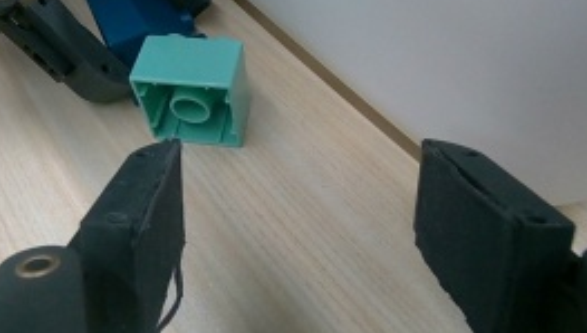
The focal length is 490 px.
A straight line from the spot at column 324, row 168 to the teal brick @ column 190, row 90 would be 50 mm long.
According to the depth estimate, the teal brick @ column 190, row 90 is 148 mm from the camera.
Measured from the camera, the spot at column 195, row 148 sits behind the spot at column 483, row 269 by 87 mm.
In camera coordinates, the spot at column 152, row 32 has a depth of 154 mm.
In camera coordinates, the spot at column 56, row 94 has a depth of 178 mm.
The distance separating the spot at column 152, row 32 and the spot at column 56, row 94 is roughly 53 mm.
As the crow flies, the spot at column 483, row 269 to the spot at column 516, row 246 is 9 mm.
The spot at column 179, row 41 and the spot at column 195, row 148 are 37 mm apart.
